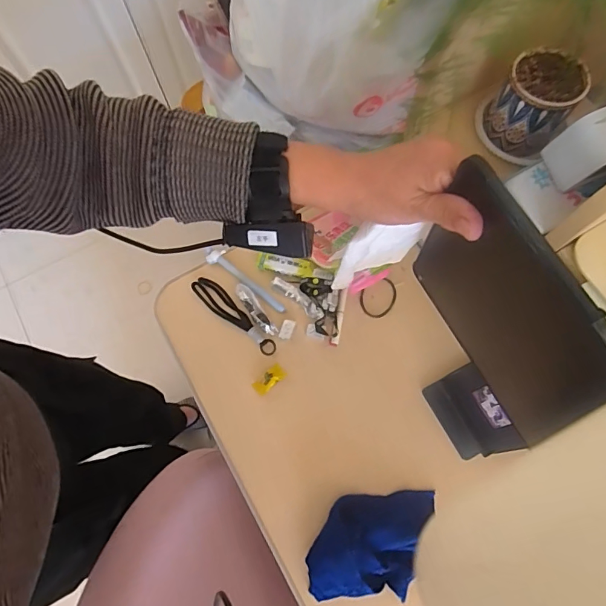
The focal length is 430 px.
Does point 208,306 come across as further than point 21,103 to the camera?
Yes

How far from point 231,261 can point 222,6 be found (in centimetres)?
32.2

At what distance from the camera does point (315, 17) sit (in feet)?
1.160

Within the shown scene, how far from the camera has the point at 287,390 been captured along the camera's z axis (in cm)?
60.0

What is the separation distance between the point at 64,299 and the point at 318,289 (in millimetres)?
1155

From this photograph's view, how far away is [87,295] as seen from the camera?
1422 millimetres

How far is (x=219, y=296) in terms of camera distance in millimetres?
618

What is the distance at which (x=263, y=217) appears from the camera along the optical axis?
340 mm

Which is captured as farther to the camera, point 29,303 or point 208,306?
point 29,303

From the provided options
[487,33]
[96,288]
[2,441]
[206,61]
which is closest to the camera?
[2,441]

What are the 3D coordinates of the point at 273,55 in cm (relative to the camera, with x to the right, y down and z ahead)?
(-3.0, -24.7, 43.1)

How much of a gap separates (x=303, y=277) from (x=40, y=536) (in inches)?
16.10

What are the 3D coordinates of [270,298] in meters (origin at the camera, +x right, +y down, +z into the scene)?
(-0.047, -0.007, 0.616)

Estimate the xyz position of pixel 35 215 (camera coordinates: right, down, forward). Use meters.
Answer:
(-0.188, -0.061, 0.304)

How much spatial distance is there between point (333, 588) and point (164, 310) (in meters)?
0.410

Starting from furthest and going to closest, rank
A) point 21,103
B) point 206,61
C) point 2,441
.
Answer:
point 206,61, point 2,441, point 21,103

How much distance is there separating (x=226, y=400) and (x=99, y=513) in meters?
0.204

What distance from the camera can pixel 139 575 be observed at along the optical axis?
0.448 m

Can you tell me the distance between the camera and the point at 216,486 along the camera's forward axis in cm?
60.5

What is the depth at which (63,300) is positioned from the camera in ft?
4.700

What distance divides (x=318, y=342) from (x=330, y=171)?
32.3 cm

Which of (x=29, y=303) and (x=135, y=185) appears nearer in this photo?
(x=135, y=185)

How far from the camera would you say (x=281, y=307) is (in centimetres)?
61.4
